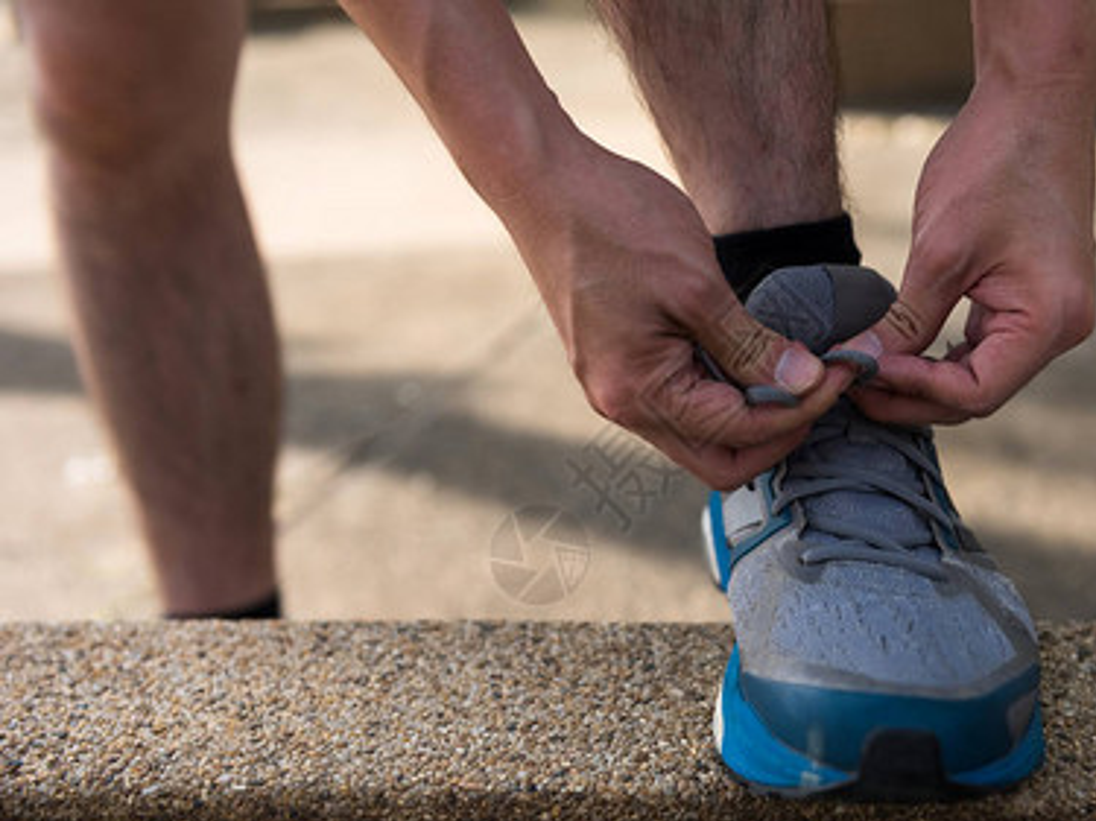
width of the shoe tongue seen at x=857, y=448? 0.068 m
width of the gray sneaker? 0.095 m
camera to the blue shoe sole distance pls 0.724 m
